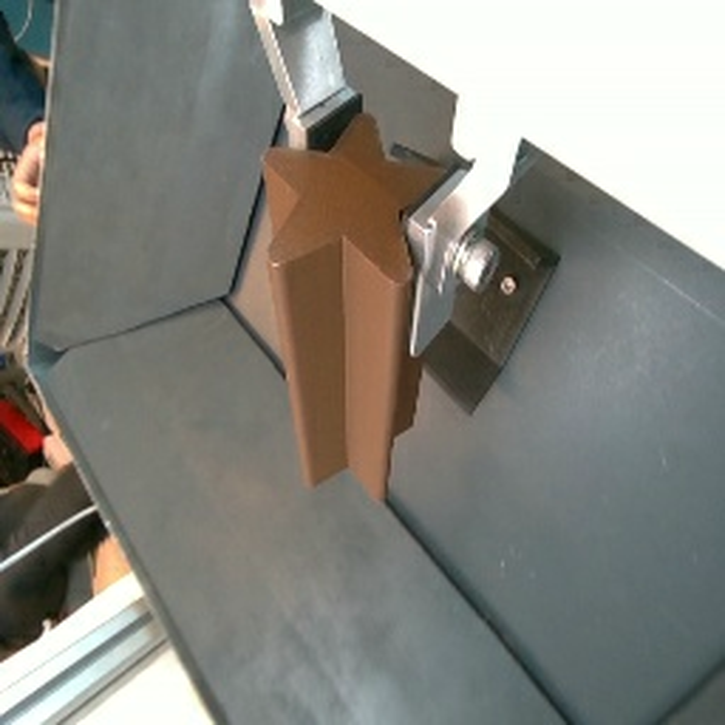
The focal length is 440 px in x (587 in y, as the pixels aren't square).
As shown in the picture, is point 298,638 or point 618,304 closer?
point 618,304

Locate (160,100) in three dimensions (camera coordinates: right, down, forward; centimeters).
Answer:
(-19.3, -19.5, 43.5)

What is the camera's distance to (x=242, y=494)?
1.462 ft

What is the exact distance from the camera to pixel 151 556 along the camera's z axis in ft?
1.421

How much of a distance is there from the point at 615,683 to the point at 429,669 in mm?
144

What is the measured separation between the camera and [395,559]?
0.409m

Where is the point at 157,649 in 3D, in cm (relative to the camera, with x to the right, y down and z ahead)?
(-20.8, 22.8, 46.2)

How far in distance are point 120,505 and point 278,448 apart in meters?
0.170

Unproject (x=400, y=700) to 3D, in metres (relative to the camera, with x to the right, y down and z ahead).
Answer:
(0.039, 0.214, 0.370)

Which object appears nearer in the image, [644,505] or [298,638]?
[644,505]

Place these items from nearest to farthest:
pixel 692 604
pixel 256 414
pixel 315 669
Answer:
pixel 692 604 < pixel 315 669 < pixel 256 414

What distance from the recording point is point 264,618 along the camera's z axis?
1.321 ft

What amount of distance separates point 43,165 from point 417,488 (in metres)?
0.449

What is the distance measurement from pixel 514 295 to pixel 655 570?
18.0cm

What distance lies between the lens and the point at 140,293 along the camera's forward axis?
515mm

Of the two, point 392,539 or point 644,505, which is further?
point 392,539

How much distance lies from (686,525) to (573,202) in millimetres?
186

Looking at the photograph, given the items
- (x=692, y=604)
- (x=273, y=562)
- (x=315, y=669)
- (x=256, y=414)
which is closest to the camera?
(x=692, y=604)

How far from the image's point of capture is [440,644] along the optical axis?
382mm

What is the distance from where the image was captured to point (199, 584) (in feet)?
1.375

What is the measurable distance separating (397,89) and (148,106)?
249 mm

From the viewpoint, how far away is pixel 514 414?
1.179ft

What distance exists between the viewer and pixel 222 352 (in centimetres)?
50.8
